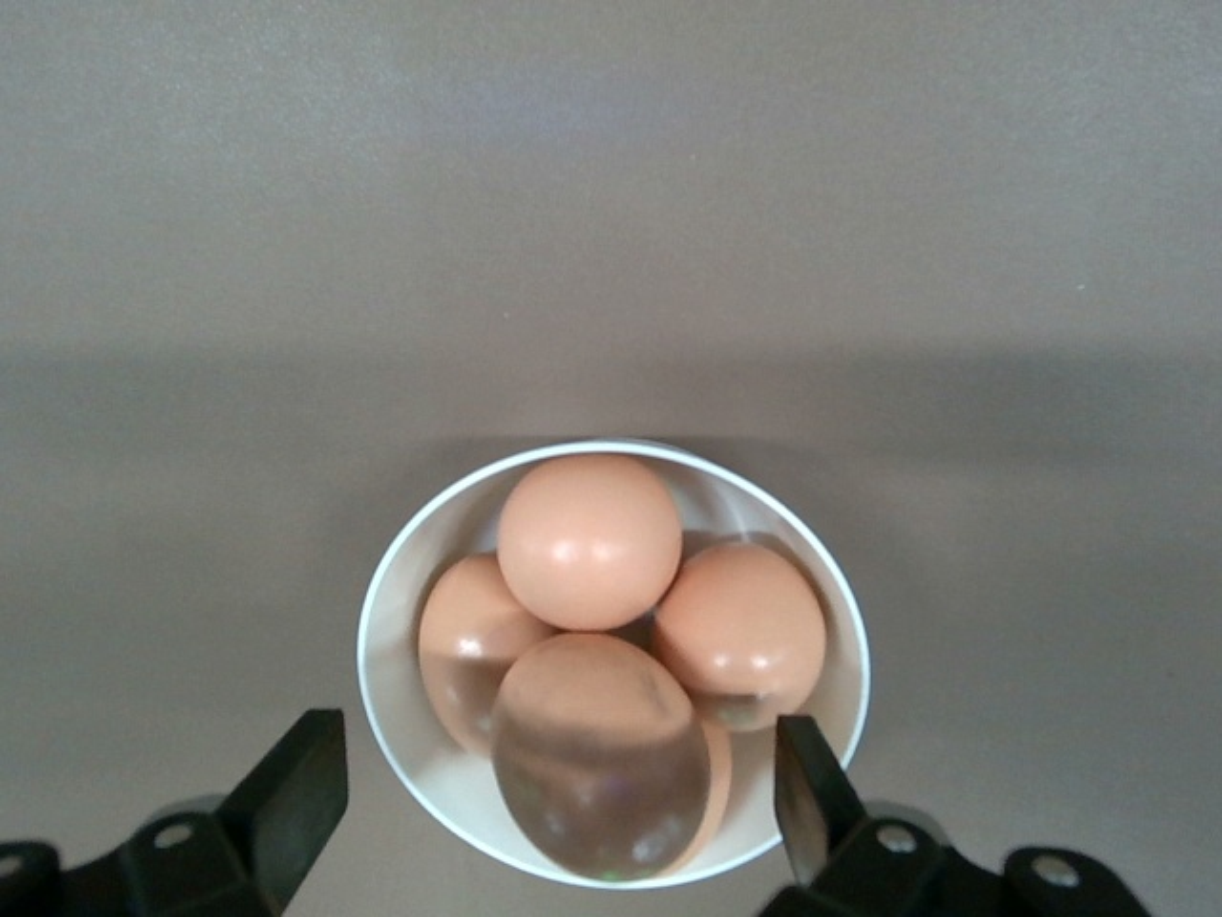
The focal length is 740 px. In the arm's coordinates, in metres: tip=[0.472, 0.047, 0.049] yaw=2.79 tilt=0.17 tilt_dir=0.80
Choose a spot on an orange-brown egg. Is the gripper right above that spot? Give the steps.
Orange-brown egg: pixel (478, 629)
Where the gripper would land: (567, 730)
Offset right in the picture ≈ -0.024 m
Offset up in the picture ≈ 0.015 m
Picture right, in the arm's axes = (cos(yaw), sin(yaw)) = (cos(2.79), sin(2.79)) = (-0.939, 0.344)
Picture up, in the arm's axes = (-sin(yaw), cos(yaw)) = (-0.344, -0.939)
Move = offset right · picture right + offset up · picture up = -0.024 · (-0.939, 0.344) + 0.015 · (-0.344, -0.939) = (0.017, -0.022) m
Target = tip + move = (0.472, 0.047) + (0.017, -0.022) = (0.489, 0.025) m
Length of the move = √(0.017² + (-0.022)²) = 0.028 m
Lined up (within 0.02 m)? 0.028 ≥ 0.02, so no
